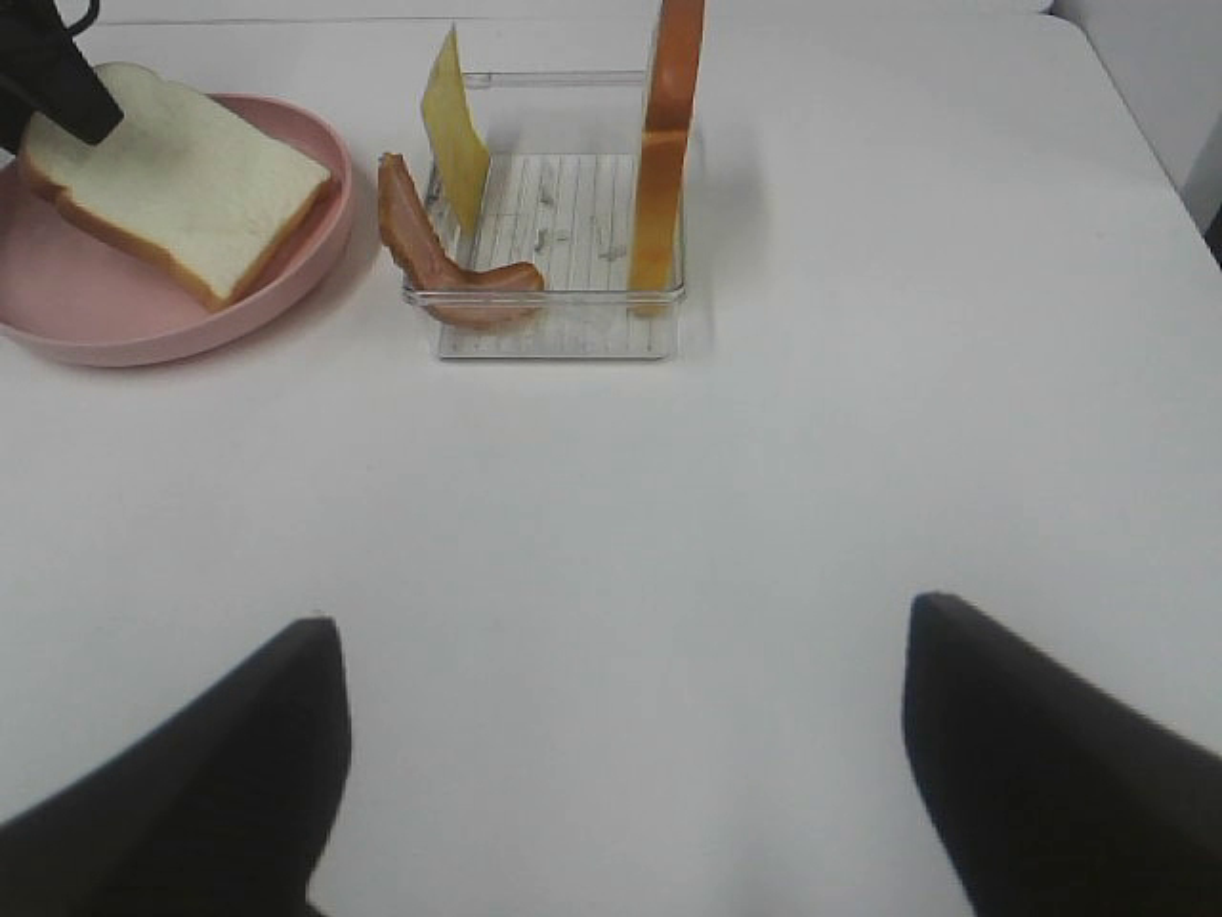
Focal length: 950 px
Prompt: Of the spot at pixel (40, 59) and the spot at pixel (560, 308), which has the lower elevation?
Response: The spot at pixel (560, 308).

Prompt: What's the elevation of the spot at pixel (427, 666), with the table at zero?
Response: ~0.000 m.

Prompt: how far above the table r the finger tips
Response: ~0.237 m.

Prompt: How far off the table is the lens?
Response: ~0.351 m.

